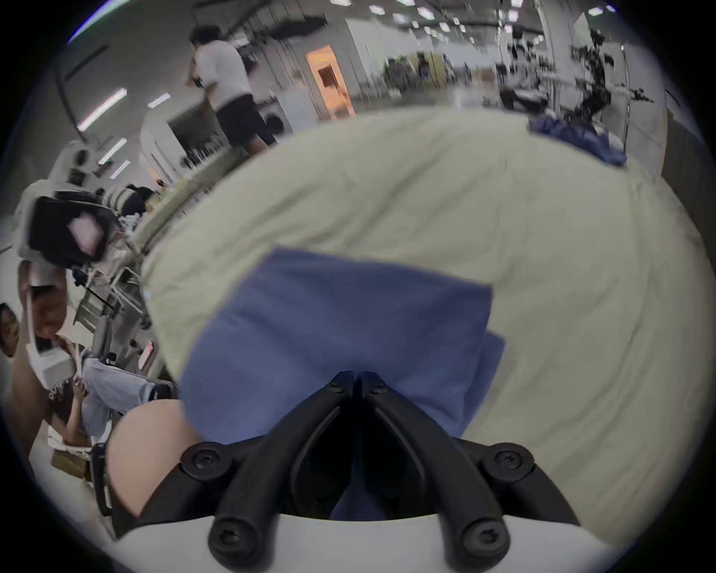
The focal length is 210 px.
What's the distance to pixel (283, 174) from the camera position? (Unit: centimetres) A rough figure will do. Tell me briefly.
Measured from the camera, pixel (283, 174) is 48cm away.
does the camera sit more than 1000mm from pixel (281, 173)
No.
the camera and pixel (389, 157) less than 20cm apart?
No.
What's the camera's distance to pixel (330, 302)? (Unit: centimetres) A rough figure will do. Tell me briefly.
Pixel (330, 302) appears at a camera distance of 17cm.
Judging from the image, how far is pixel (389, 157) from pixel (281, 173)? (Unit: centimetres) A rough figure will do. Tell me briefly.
The straight-line distance between pixel (389, 157) and pixel (281, 173) is 31cm.
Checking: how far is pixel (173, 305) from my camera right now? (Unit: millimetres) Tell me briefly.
Pixel (173, 305) lies at roughly 283mm from the camera.
